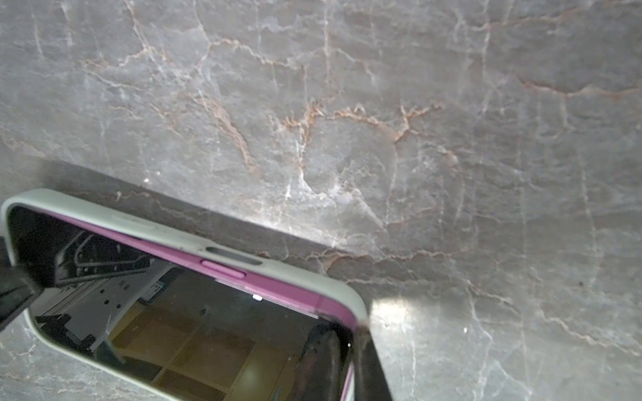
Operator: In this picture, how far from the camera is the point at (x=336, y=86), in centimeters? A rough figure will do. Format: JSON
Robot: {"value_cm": 9}
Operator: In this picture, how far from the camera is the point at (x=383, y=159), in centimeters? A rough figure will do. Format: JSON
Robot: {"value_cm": 9}
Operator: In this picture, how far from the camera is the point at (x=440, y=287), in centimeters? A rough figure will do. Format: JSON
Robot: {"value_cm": 10}
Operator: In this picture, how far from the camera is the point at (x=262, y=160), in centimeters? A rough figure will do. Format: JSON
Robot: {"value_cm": 11}
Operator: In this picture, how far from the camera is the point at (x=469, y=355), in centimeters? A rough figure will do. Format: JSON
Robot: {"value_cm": 11}
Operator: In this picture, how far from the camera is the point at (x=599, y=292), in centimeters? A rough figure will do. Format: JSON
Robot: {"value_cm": 9}
